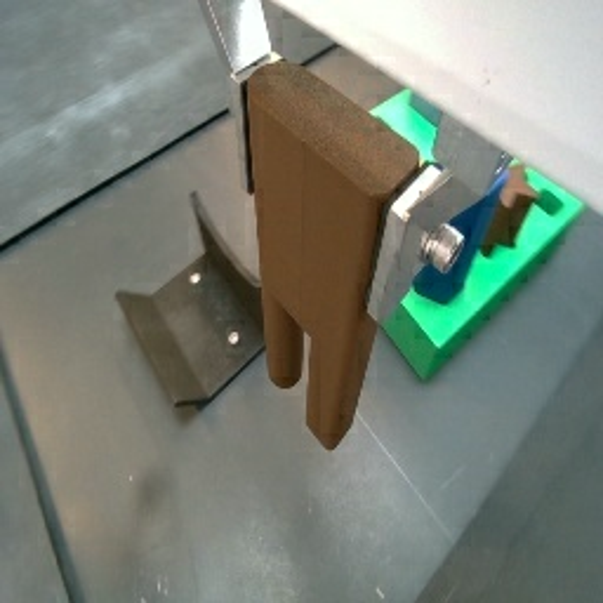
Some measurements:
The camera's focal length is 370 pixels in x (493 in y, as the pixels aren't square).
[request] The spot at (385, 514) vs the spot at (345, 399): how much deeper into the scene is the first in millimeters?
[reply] approximately 123 millimetres
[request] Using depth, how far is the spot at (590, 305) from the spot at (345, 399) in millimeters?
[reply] approximately 361 millimetres
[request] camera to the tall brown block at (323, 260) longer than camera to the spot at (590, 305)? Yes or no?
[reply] no
